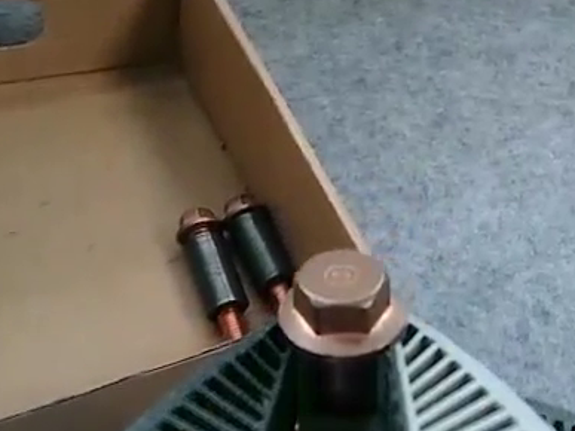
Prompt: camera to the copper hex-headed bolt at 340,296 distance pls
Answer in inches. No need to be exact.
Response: Roughly 4 in.

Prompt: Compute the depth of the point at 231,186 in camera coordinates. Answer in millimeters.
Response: Roughly 316 mm.

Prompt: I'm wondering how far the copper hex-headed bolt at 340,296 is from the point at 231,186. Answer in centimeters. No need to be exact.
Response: Roughly 21 cm.

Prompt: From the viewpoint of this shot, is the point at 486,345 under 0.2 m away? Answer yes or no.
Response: No.

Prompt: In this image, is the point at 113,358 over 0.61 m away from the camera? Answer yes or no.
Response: No.

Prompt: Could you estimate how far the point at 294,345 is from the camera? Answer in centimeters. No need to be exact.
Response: Roughly 11 cm.

